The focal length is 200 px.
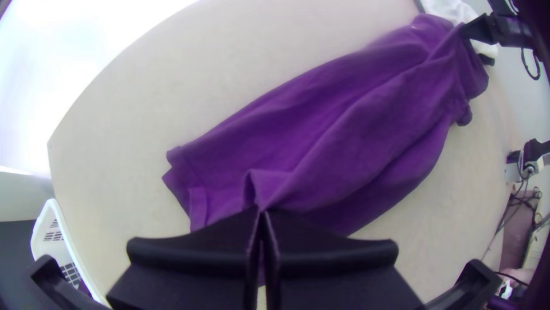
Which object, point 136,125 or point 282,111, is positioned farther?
point 136,125

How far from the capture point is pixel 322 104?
20.2 cm

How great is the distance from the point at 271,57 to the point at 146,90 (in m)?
0.183

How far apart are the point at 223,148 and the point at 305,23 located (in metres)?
0.221

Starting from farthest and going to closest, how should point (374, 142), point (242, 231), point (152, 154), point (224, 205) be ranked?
1. point (152, 154)
2. point (224, 205)
3. point (374, 142)
4. point (242, 231)

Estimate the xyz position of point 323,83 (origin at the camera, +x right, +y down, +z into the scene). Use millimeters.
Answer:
(69, -83, 200)

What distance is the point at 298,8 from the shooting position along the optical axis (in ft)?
0.796

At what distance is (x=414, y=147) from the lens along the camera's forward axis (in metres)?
0.176

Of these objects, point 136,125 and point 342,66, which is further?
point 136,125

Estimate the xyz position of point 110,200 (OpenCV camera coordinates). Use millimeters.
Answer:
(-221, 60, 224)

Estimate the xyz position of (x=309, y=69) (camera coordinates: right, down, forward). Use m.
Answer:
(0.061, -0.113, 0.229)

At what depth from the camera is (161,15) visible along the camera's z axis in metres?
0.259

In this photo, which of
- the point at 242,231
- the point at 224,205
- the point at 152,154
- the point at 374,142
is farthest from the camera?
the point at 152,154

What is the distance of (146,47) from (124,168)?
7.83 inches

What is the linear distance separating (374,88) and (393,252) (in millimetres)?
219

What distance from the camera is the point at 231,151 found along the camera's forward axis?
202 millimetres

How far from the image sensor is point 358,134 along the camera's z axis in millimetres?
167

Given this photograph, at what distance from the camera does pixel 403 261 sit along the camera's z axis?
19.2 cm

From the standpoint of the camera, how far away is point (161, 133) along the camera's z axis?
0.754 feet

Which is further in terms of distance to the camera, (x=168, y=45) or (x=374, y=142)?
(x=168, y=45)

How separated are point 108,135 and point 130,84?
87mm

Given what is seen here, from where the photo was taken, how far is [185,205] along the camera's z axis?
0.205m

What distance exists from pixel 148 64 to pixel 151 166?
0.530ft
